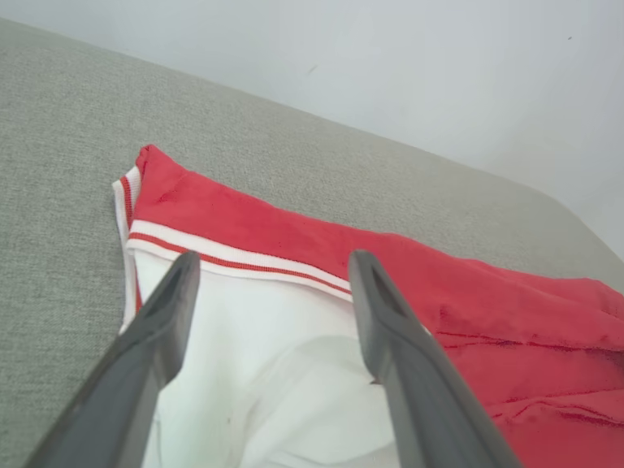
deeper object, the point at (190, 49) vs the point at (27, 385) = point at (190, 49)
distance camera to the point at (235, 182) (cm) = 25.8
the point at (109, 52)-the point at (539, 392) closer to camera = point at (539, 392)
range to the point at (600, 40) (cm) = 70.3
the point at (391, 196) depth from viewpoint (cm) = 36.0
d(the point at (190, 49), the point at (109, 52)) (cm) = 20.5
